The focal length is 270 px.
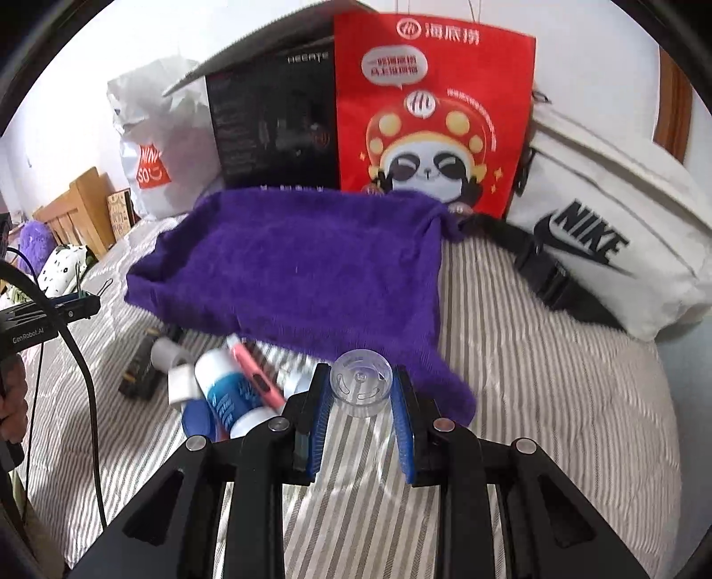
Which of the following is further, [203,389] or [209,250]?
[209,250]

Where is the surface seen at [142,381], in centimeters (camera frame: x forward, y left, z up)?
(18.0, 19.7, -7.1)

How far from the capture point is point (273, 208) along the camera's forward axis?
0.350 meters

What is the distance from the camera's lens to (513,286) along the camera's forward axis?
10.51 inches

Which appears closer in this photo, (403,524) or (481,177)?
(403,524)

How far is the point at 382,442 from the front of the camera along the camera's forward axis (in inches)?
6.53

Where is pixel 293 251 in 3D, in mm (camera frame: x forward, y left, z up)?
(299, 77, 58)

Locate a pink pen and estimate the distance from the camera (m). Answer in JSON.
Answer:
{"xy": [256, 374], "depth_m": 0.185}

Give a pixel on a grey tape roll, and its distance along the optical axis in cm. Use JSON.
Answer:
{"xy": [169, 353], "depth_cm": 18.1}

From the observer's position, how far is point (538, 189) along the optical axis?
0.260 metres

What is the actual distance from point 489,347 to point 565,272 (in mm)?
117

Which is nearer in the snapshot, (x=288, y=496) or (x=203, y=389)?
(x=288, y=496)

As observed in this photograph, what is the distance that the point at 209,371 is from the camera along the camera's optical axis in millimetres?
165

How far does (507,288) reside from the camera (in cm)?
26.5

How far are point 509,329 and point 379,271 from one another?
140 mm

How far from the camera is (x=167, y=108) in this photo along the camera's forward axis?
25.2 centimetres

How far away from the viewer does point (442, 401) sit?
165mm

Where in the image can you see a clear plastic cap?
(362, 382)

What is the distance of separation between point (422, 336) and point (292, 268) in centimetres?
16.2

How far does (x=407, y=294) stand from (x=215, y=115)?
0.394 metres
